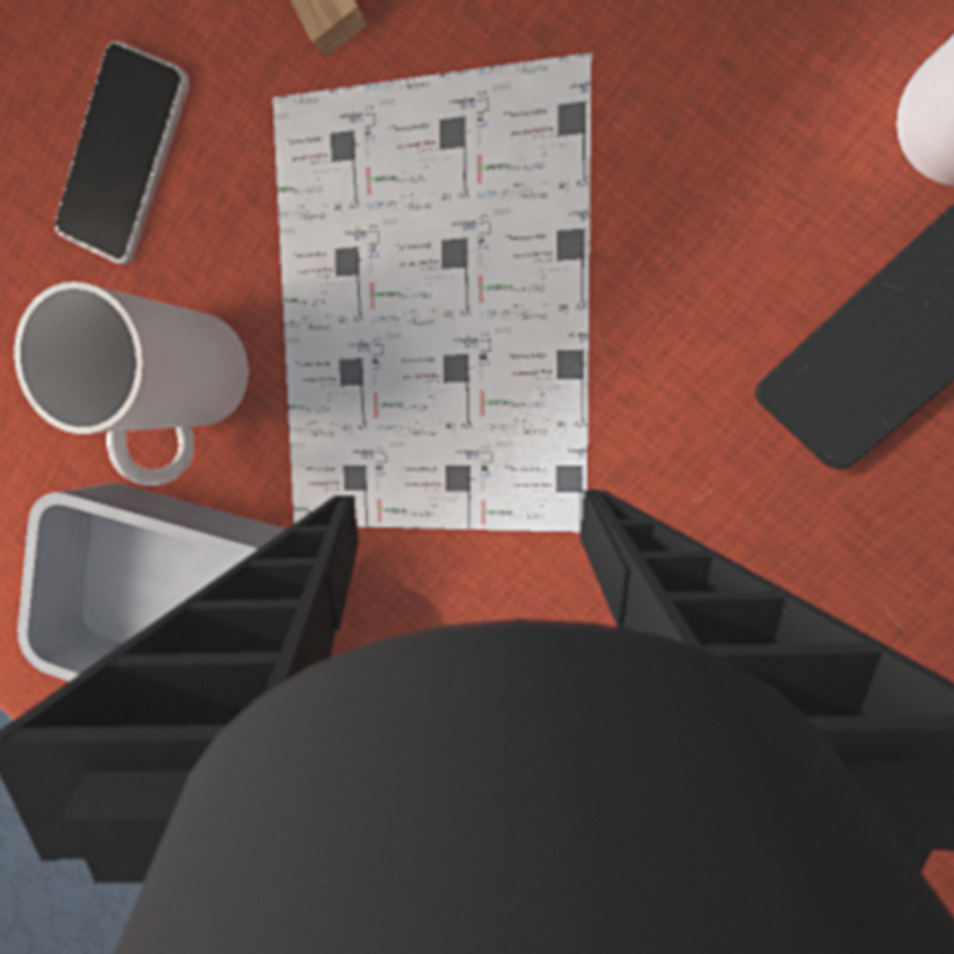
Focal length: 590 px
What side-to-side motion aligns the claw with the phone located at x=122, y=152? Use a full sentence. In the left-right direction, the phone located at x=122, y=152 is displaced from the claw by 23.3 centimetres left.
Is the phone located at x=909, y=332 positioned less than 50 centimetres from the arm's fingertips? yes
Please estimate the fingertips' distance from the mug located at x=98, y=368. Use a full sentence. Measured at the fingertips, my distance to the mug located at x=98, y=368 is 36.0 centimetres.
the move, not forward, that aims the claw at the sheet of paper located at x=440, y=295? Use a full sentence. In the plane normal to the approach direction, the tool must move to align with the sheet of paper by 0.4 centimetres left and 0.8 centimetres up.
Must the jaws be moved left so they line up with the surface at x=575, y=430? no
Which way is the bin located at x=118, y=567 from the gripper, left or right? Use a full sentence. Compared with the jaws, the bin is off to the left.
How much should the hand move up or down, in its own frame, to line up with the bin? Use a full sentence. In end-effector coordinates, the vertical delta from the gripper's pointing axis to the bin is 20.1 centimetres down.
